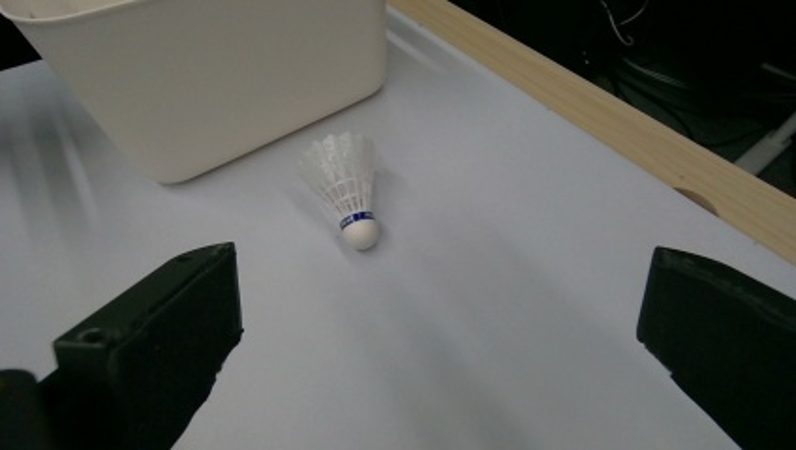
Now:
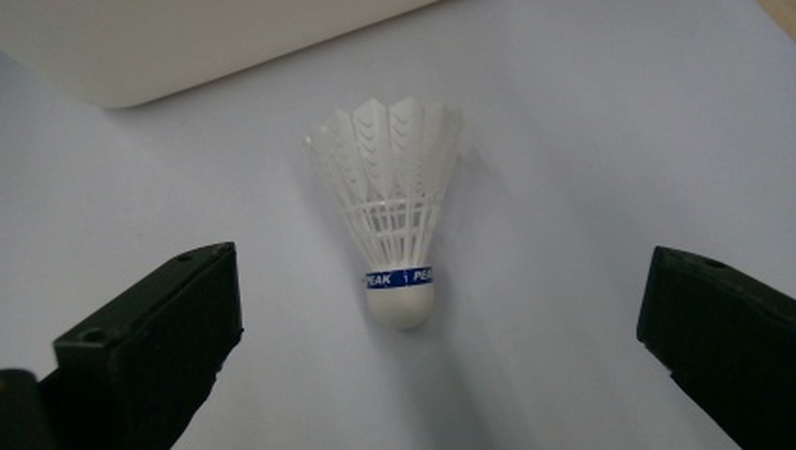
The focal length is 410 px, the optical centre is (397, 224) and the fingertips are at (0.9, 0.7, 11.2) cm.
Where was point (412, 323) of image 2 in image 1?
[367, 245]
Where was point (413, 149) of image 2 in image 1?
[352, 153]
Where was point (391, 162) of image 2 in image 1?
[343, 161]
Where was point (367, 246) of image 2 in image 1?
[337, 208]
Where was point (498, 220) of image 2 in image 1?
[406, 197]
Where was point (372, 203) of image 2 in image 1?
[338, 182]
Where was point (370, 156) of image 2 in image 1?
[333, 160]
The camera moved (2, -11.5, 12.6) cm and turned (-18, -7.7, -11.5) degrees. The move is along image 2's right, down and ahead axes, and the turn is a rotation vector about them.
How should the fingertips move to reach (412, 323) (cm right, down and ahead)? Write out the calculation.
Match in image 1: (367, 245)
Lens distortion: small
Corrected for the turn = (367, 245) rotated by (18, 7.7, 11.5) degrees = (432, 113)
Disparity in y = 113 − 323 = -210 px
Pixels from centre = 113 − 224 = -111 px
Depth = (focal length × move down − pixels from centre × move ahead) / disparity = (410 × (-11.5) − (-111) × 12.6) / (-210) = (-4715 − (-1398.6)) / (-210) = -3316.4 / (-210) = 15.8 cm
Right of the camera = (x − centre x) × depth / focal length = (412 − 397) × 15.8 / 410 = 0.6 cm
Down from the camera = (y − centre y) × depth / focal length = (323 − 224) × 15.8 / 410 = 3.8 cm
From the fingertips = (right, down, depth) − fingertips = (0.6, 3.8, 15.8) − (0.9, 0.7, 11.2) = (-0.3, 3.1, 4.6) cm
Would the fingertips close on that exact spot? no
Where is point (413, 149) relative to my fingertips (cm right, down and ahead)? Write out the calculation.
Match in image 1: (352, 153)
Lens distortion: small
Corrected for the turn = (352, 153) rotated by (18, 7.7, 11.5) degrees = (436, 6)
Disparity in y = 6 − 149 = -143 px
Pixels from centre = 6 − 224 = -218 px
Depth = (focal length × move down − pixels from centre × move ahead) / disparity = (410 × (-11.5) − (-218) × 12.6) / (-143) = (-4715 − (-2746.8)) / (-143) = -1968.2 / (-143) = 13.8 cm
Right of the camera = (x − centre x) × depth / focal length = (413 − 397) × 13.8 / 410 = 0.5 cm
Down from the camera = (y − centre y) × depth / focal length = (149 − 224) × 13.8 / 410 = -2.5 cm
From the fingertips = (right, down, depth) − fingertips = (0.5, -2.5, 13.8) − (0.9, 0.7, 11.2) = (-0.4, -3.2, 2.6) cm
Would the fingertips close on that exact spot? no
